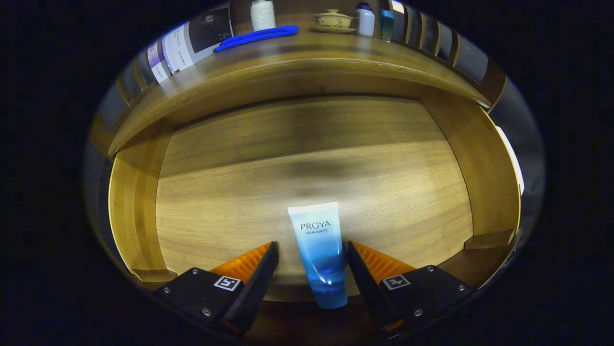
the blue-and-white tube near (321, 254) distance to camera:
0.125 metres
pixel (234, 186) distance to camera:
0.165 metres
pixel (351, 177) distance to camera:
0.164 metres
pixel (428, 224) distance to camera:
0.141 metres
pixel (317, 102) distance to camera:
0.202 metres
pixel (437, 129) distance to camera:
0.183 metres
